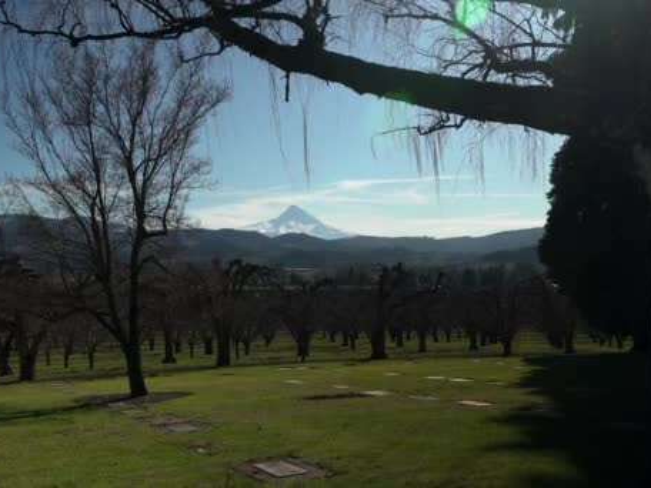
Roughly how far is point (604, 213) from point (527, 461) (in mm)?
19444

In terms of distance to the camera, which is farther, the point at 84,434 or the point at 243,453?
the point at 84,434

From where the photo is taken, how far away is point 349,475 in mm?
6445

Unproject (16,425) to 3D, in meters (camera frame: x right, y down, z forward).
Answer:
(-6.37, 3.75, 13.38)

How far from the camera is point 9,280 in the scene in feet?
90.7

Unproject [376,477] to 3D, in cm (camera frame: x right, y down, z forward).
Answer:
(48, 221, 625)

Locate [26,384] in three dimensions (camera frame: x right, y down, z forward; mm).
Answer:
(-13217, 6214, 28713)

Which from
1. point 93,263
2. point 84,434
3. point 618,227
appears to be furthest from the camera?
point 618,227

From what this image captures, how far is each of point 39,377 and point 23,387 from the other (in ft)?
32.6

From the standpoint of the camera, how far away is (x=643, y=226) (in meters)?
21.6

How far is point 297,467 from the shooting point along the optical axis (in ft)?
23.1

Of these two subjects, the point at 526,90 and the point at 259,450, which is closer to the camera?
the point at 526,90

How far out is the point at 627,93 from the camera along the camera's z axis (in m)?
3.48

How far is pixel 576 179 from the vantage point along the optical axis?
82.8ft

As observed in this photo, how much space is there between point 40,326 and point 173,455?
26.1 metres

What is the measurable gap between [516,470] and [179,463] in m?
3.80

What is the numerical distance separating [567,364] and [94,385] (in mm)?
17326

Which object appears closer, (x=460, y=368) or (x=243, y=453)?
(x=243, y=453)

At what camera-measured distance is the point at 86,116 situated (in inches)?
718

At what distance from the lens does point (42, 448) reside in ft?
32.3

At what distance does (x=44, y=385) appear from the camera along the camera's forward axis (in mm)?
27032

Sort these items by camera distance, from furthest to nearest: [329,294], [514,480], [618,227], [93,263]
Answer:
1. [329,294]
2. [618,227]
3. [93,263]
4. [514,480]

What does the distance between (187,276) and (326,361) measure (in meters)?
11.9
